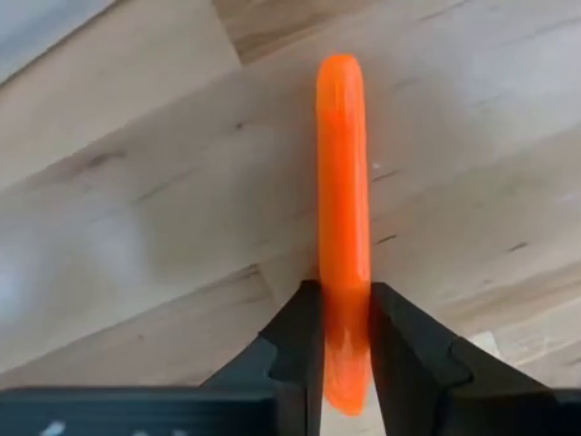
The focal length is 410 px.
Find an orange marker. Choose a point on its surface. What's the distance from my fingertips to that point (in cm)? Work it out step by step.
Where the fingertips would meet: at (352, 304), depth ≈ 11.0 cm
Orange marker: at (340, 88), depth ≈ 8.3 cm
Ahead = object depth − fingertip depth = 8.3 − 11.0 = -2.7 cm
Right of the fingertips ≈ -0.5 cm
Down from the fingertips ≈ -4.8 cm
Total distance = √(ahead² + right² + down²) = √((-2.7)² + (-0.5)² + (-4.8)²) = 5.5 cm
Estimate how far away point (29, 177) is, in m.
0.094
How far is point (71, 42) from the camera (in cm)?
8.5
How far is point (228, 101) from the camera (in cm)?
8.9
